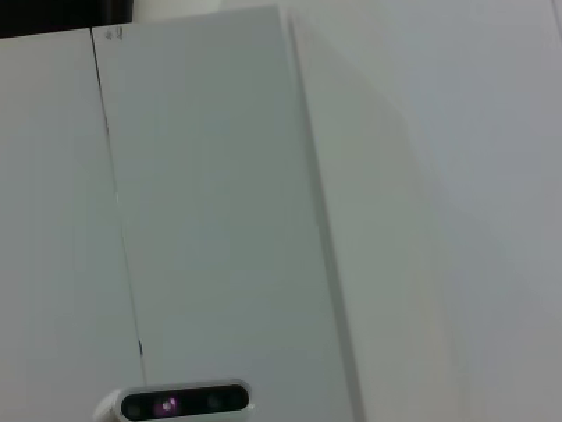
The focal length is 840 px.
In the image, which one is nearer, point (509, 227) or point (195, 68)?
point (509, 227)

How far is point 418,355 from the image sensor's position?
116.1 cm

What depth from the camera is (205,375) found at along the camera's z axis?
1.365 meters

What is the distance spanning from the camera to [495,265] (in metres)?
0.936

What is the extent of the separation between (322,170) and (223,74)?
24.7 centimetres

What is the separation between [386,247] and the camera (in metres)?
1.217

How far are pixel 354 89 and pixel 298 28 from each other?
271mm

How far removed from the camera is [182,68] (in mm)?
1488

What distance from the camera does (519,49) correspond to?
2.777ft

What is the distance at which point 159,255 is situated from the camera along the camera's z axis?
1.402 meters

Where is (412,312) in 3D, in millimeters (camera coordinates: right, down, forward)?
(180, 140, 1159)

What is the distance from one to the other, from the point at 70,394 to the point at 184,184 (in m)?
0.397

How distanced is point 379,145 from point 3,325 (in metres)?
0.665

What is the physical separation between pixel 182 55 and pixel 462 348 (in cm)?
75.1

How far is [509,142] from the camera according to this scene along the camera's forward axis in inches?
34.65

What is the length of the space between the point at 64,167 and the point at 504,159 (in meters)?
0.794

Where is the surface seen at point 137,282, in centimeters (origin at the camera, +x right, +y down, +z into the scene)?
(-24.0, 11.8, 138.6)

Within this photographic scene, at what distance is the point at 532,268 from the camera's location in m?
0.868

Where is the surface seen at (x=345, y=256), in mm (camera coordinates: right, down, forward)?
(106, 76, 1384)

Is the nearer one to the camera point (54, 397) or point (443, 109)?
point (443, 109)
